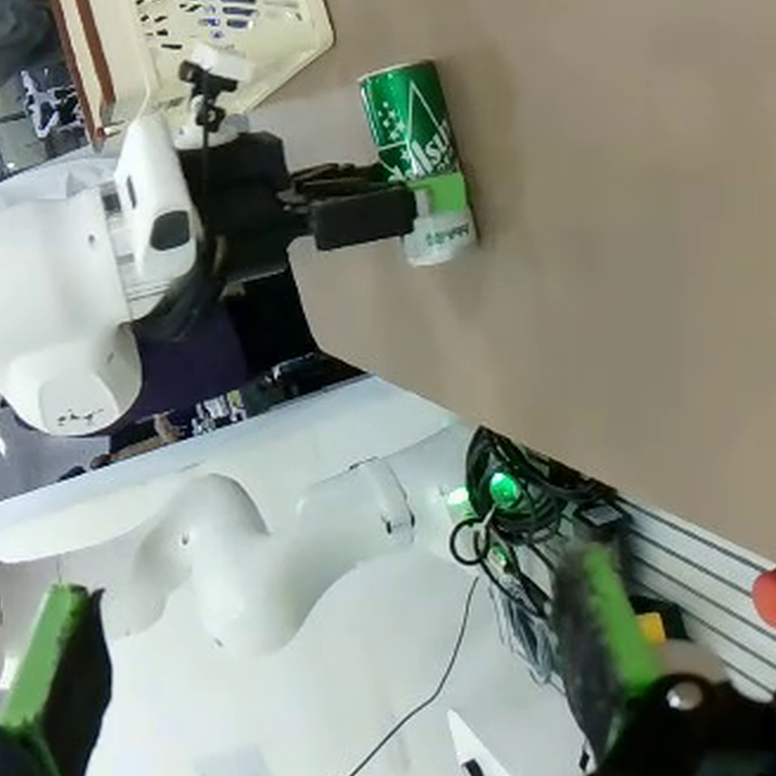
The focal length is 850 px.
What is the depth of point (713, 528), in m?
0.41
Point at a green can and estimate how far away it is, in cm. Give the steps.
Pixel: (412, 133)
Edge pixels: (394, 66), (447, 258)
Span in the image = sqrt((447 - 394)^2 + (258 - 66)^2) = 199 px
Physical span: about 13.3 cm
Depth = focal length * physical span / span in the image = 850 * 13.3 / 199 = 56.8 cm
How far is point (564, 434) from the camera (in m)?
0.55
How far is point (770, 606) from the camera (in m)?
0.43
